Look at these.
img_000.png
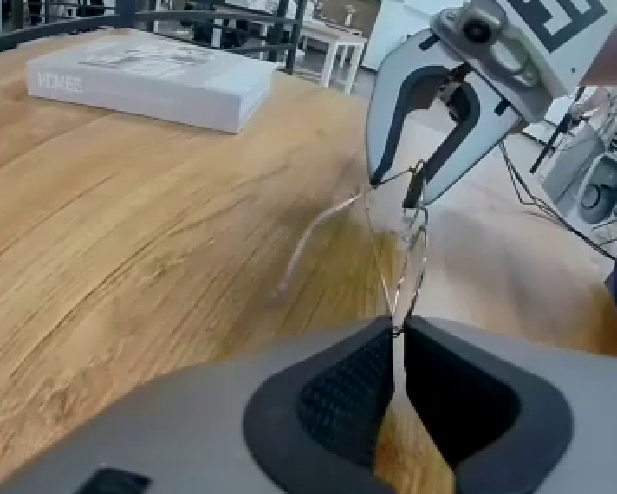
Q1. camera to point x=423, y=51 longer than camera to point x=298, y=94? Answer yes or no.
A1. No

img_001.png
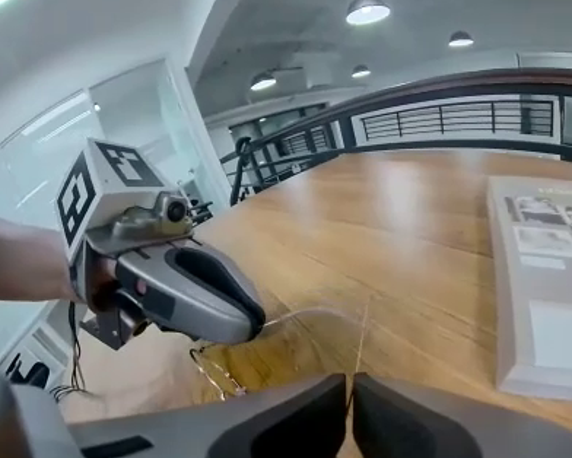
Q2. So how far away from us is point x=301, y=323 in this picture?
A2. Estimated at 7.1 inches.

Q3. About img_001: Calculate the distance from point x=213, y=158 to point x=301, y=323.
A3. Best guess: 109.5 inches.

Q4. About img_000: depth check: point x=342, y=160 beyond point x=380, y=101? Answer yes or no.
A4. Yes

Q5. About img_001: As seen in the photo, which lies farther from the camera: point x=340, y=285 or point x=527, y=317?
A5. Point x=340, y=285 is the farther one.

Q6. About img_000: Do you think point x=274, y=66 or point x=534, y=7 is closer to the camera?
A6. Point x=534, y=7, it seems.

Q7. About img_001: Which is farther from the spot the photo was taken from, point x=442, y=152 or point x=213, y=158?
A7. Point x=213, y=158, I'd say.

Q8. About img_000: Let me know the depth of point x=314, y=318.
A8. Approximately 5.3 inches.

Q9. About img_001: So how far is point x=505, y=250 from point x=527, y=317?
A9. About 2.5 inches.

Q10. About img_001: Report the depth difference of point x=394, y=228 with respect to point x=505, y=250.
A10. Roughly 5.9 inches farther from the camera.

